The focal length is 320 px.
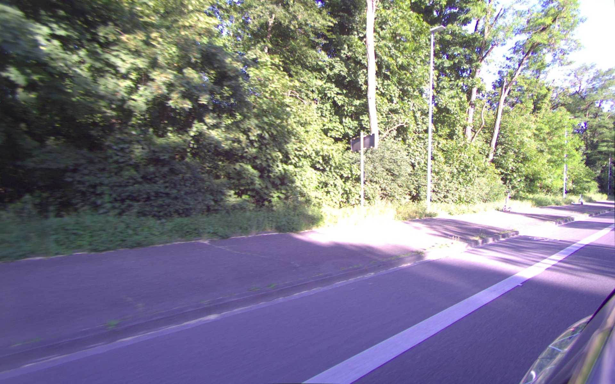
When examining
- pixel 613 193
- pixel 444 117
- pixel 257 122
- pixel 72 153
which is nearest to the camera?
pixel 72 153

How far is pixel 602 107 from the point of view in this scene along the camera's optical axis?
4991 cm

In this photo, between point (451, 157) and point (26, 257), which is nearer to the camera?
point (26, 257)

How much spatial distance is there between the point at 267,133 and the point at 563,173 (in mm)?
32721

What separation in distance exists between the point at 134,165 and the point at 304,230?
462cm

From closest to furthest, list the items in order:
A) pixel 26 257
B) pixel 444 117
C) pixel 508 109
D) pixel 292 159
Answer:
pixel 26 257 → pixel 292 159 → pixel 444 117 → pixel 508 109

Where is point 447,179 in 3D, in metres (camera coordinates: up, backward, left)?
(0.50, -17.60, -8.00)

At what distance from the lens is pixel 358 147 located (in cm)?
1260

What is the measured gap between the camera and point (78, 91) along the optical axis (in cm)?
586

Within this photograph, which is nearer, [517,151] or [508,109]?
[517,151]

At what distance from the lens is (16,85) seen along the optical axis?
623 centimetres

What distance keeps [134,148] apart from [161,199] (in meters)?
1.37

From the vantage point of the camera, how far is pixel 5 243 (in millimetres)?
5326

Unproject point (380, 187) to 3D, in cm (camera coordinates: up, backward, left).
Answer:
(6, -1417, -345)

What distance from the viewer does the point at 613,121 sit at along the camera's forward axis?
46297 mm

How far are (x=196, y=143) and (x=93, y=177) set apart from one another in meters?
2.41

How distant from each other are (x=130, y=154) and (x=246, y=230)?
10.5 feet

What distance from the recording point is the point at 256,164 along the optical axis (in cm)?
1021

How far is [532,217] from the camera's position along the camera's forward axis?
15.6 meters

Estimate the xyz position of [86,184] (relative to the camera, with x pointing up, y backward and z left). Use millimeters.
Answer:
(76, -7181, 4889)

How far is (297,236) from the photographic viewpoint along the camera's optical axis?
26.8 ft

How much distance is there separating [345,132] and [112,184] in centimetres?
1260

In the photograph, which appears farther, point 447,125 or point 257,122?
point 447,125
